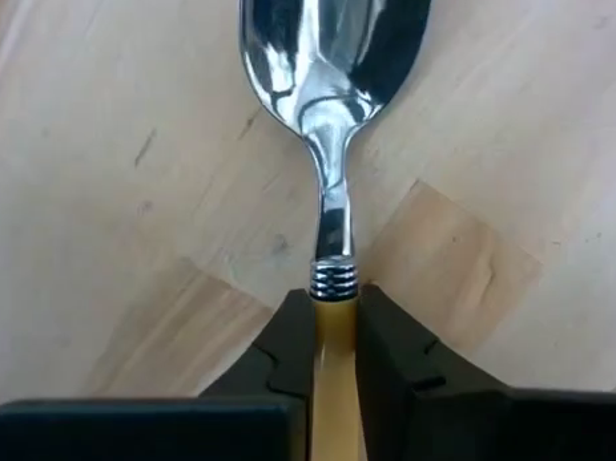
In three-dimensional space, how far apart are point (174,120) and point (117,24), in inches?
That's roughly 0.9 inches.
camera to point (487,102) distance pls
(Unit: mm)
100 millimetres.
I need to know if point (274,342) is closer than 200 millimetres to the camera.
Yep
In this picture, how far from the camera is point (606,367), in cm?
Looks like 12.2 centimetres.
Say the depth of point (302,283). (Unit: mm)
107 millimetres, roughly.
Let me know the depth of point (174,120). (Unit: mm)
Roughly 94 millimetres from the viewpoint.
